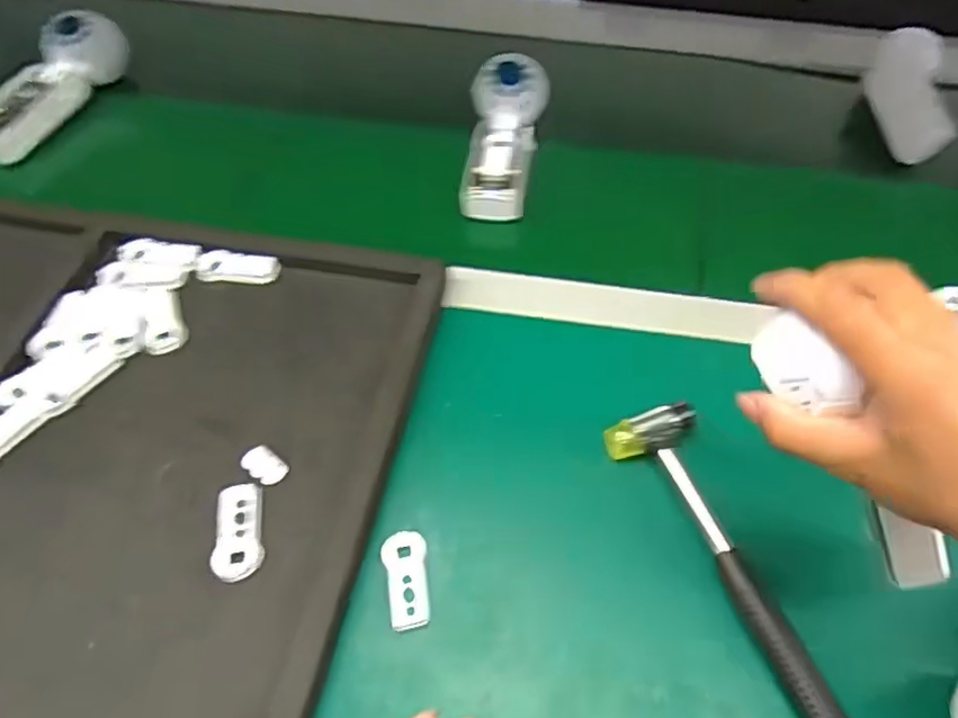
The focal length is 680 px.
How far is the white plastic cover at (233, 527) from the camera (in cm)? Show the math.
Edges: (236, 484), (236, 582)
True size ≈ 6.0 cm
Size in pixels = 582 - 484 = 98 px
Depth = focal length · true size / size in pixels = 680 · 6.0 / 98 = 41.6 cm
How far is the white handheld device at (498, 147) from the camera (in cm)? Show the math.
Edges: (514, 52), (496, 222)
True size ≈ 15.1 cm
Size in pixels = √((514 - 496)² + (222 - 52)²) = 171 px
Depth = focal length · true size / size in pixels = 680 · 15.1 / 171 = 60.0 cm
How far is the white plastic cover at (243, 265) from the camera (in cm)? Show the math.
Edges: (196, 264), (281, 269)
True size ≈ 6.6 cm
Size in pixels = √((281 - 196)² + (269 - 264)²) = 85 px
Depth = focal length · true size / size in pixels = 680 · 6.6 / 85 = 52.8 cm
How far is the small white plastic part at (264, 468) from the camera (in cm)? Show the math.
Edges: (248, 450), (281, 481)
True size ≈ 2.9 cm
Size in pixels = √((281 - 248)² + (481 - 450)²) = 45 px
Depth = focal length · true size / size in pixels = 680 · 2.9 / 45 = 43.8 cm
